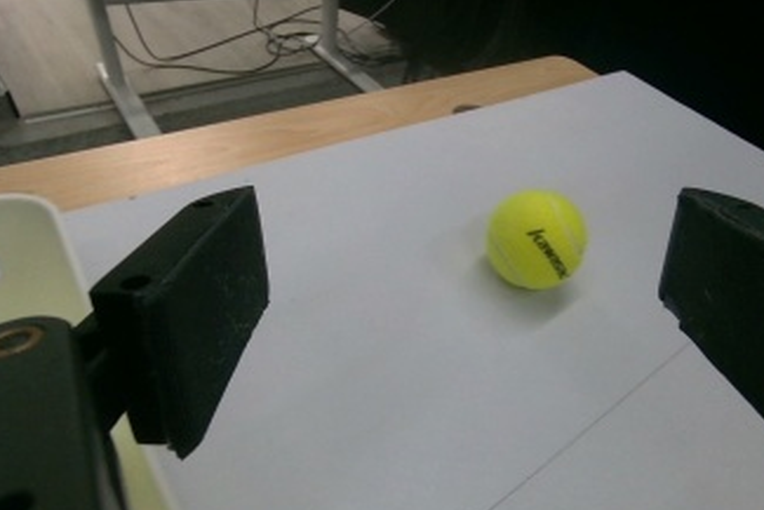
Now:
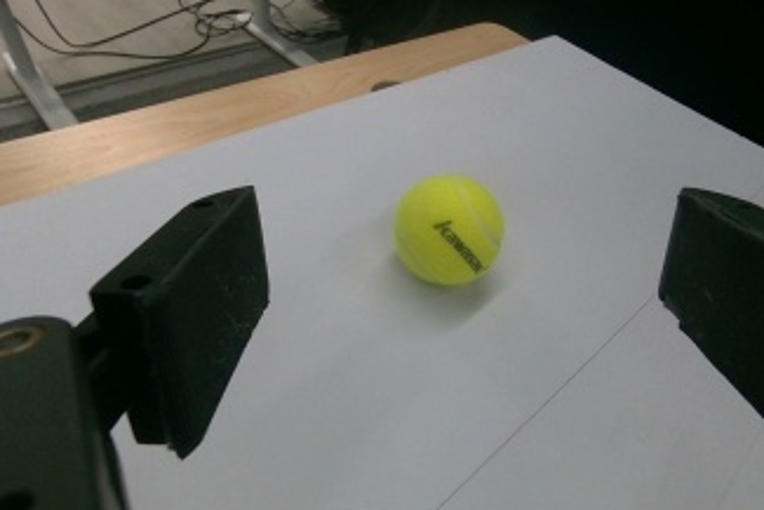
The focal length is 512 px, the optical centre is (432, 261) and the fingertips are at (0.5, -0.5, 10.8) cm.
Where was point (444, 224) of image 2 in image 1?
[537, 231]
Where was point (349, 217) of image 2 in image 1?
[439, 224]
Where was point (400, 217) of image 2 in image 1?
[495, 224]
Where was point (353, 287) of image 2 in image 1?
[445, 286]
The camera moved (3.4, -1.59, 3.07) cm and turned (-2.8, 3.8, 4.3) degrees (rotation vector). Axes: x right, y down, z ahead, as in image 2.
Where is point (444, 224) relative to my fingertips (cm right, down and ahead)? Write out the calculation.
In image 1: (537, 231)
Lens distortion: small
Corrected for the turn = (537, 231) rotated by (2.8, -3.8, -4.3) degrees = (499, 200)
Disparity in x = 499 - 444 = 55 px
Pixels from centre = 499 - 432 = 67 px
Depth = (focal length * move right - pixels from centre * move ahead) / disparity = (512 * 3.4 - 67 * 3.07) / 55 = (1740.8 - 205.69) / 55 = 1535.11 / 55 = 27.9 cm
Right of the camera = (x - centre x) * depth / focal length = (444 - 432) * 27.9 / 512 = 0.7 cm
Down from the camera = (y - centre y) * depth / focal length = (224 - 261) * 27.9 / 512 = -2.0 cm
From the fingertips = (right, down, depth) - fingertips = (0.7, -2.0, 27.9) - (0.5, -0.5, 10.8) = (0.2, -1.5, 17.1) cm
Between the fingers? no
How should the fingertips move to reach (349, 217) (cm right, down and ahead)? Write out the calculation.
In image 1: (439, 224)
Lens distortion: small
Corrected for the turn = (439, 224) rotated by (2.8, -3.8, -4.3) degrees = (401, 200)
Disparity in x = 401 - 349 = 52 px
Pixels from centre = 401 - 432 = -31 px
Depth = (focal length * move right - pixels from centre * move ahead) / disparity = (512 * 3.4 - (-31) * 3.07) / 52 = (1740.8 - (-95.17)) / 52 = 1835.97 / 52 = 35.3 cm
Right of the camera = (x - centre x) * depth / focal length = (349 - 432) * 35.3 / 512 = -5.7 cm
Down from the camera = (y - centre y) * depth / focal length = (217 - 261) * 35.3 / 512 = -3.0 cm
From the fingertips = (right, down, depth) - fingertips = (-5.7, -3.0, 35.3) - (0.5, -0.5, 10.8) = (-6.2, -2.5, 24.5) cm
Between the fingers? no
